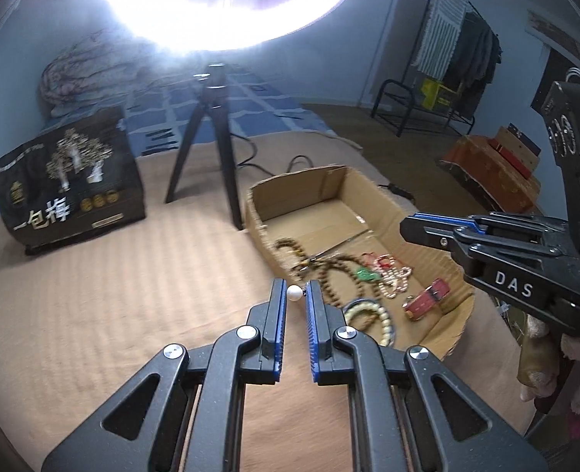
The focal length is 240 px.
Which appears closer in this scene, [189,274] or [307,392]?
[307,392]

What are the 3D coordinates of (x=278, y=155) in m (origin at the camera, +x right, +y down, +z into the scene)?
(-0.022, -0.150, 0.424)

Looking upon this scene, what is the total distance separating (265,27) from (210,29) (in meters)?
0.05

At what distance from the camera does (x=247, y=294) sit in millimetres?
244

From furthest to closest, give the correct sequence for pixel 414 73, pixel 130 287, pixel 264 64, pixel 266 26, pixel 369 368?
1. pixel 414 73
2. pixel 264 64
3. pixel 130 287
4. pixel 266 26
5. pixel 369 368

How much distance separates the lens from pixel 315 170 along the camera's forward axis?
0.994ft

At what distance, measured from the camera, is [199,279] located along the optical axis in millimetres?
243

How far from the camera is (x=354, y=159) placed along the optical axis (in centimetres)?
47.9

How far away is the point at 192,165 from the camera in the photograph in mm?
369

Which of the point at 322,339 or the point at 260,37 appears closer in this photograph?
the point at 322,339

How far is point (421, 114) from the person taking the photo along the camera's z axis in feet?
6.48

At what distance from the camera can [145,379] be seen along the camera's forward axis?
5.3 cm

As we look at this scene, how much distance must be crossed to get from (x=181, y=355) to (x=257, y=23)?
0.26 metres

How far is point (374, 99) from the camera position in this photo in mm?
1814

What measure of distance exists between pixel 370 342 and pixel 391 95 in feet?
6.36

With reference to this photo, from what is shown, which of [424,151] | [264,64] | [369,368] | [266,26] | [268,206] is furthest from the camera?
[424,151]

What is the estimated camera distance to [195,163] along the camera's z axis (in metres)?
0.37

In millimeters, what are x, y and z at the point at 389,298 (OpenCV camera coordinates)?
(117, 75, 257)

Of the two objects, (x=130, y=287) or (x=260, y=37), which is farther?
(x=130, y=287)

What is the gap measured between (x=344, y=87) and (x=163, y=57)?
149.1 centimetres

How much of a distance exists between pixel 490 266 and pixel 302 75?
1.80m

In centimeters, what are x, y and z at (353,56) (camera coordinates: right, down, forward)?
(49.2, -139.6, 142.1)

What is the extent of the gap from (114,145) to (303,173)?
24.0 cm
